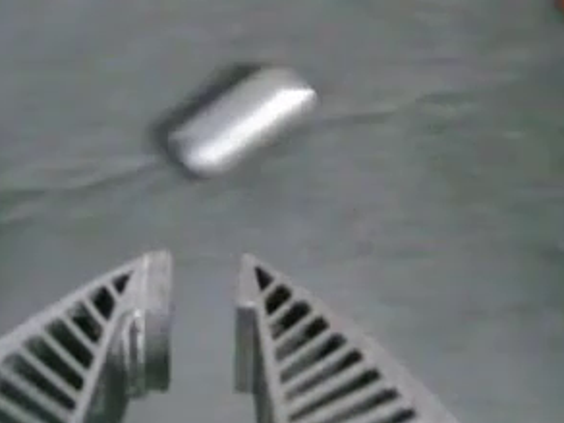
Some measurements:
How far back from the lens is the surface at (12,219)? -> about 24.6 centimeters
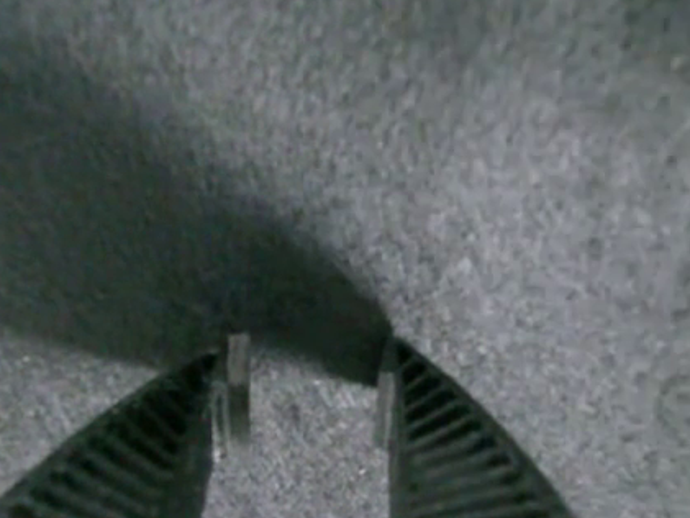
How far back from the lens is the surface at (243,128)? -> about 10.9 centimeters
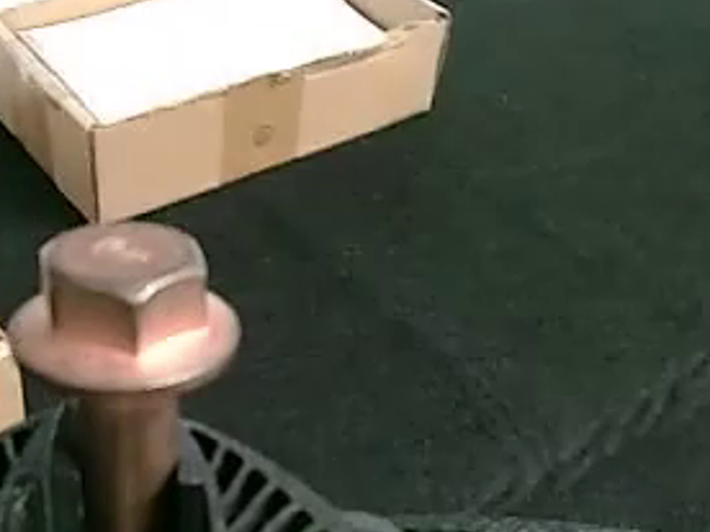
How far back from the lens is the surface at (402,188)? -> about 51.8 centimeters
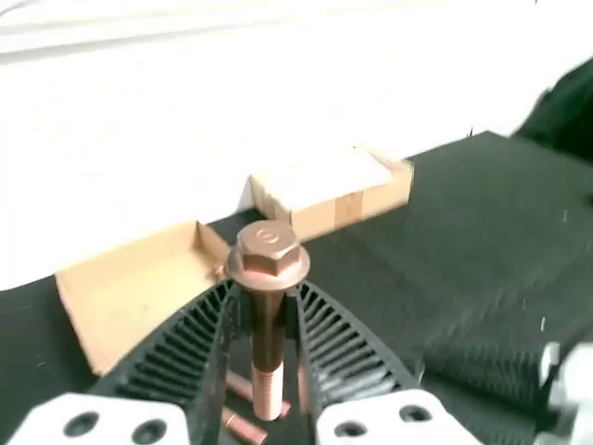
How far back from the lens is the surface at (22,93)? -> about 38.1 centimeters
